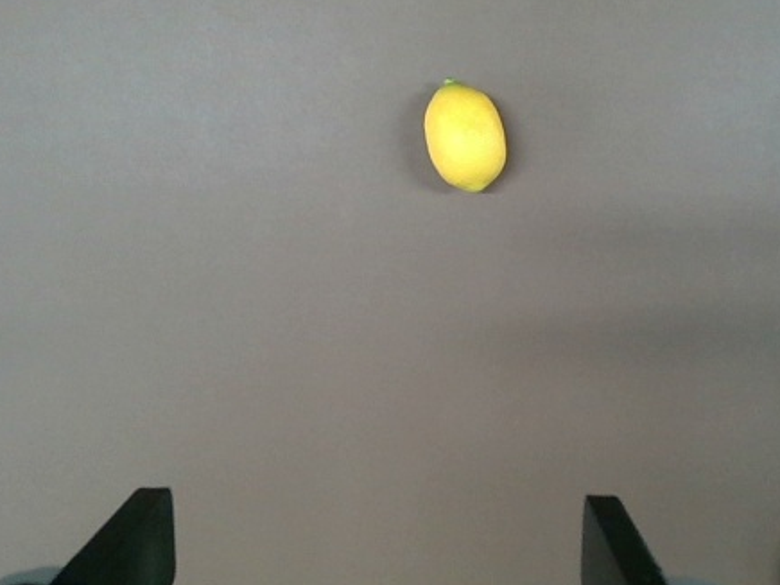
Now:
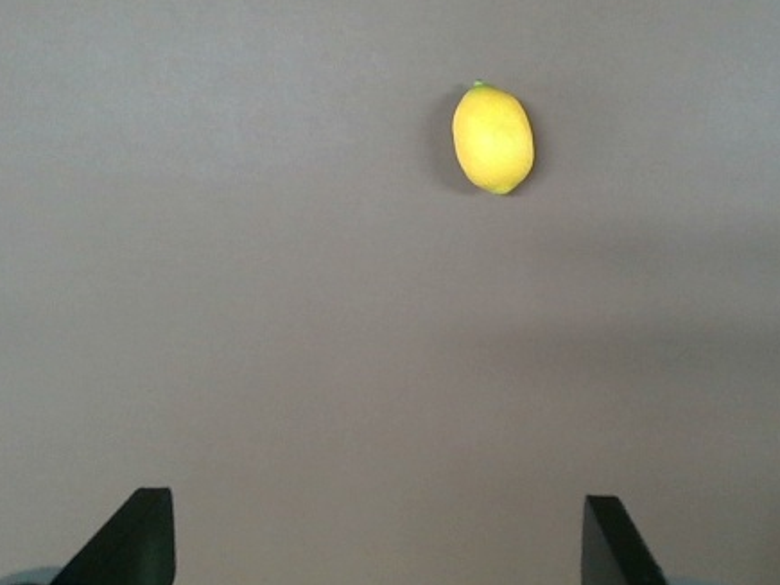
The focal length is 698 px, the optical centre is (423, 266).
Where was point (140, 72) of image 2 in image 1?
[111, 81]
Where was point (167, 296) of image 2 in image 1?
[147, 305]
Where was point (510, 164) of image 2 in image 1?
[482, 161]
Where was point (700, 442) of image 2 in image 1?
[686, 434]
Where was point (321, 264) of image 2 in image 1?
[299, 268]
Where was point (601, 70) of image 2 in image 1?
[573, 64]
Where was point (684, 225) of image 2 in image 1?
[661, 217]
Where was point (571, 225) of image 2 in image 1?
[548, 220]
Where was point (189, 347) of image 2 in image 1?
[170, 354]
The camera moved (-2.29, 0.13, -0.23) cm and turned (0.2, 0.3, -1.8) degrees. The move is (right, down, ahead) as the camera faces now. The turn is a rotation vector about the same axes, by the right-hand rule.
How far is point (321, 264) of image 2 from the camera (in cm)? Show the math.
Same point in image 1: (299, 268)
Lens distortion: small
Without the rotation = (299, 268) rotated by (-0.2, -0.3, 1.8) degrees = (295, 266)
Disparity in x = 295 - 321 = -26 px
Pixels from centre = 295 - 423 = -128 px
Depth = (focal length × move right - pixels from centre × move ahead) / disparity = (698 × (-2.29) - (-128) × (-0.23)) / (-26) = (-1598.42 - 29.44) / (-26) = -1627.86 / (-26) = 62.6 cm
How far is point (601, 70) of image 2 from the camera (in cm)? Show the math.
Same point in image 1: (573, 64)
Lens distortion: small
Without the rotation = (573, 64) rotated by (-0.2, -0.3, 1.8) degrees = (575, 72)
Disparity in x = 575 - 601 = -26 px
Pixels from centre = 575 - 423 = 152 px
Depth = (focal length × move right - pixels from centre × move ahead) / disparity = (698 × (-2.29) - 152 × (-0.23)) / (-26) = (-1598.42 - (-34.96)) / (-26) = -1563.46 / (-26) = 60.1 cm
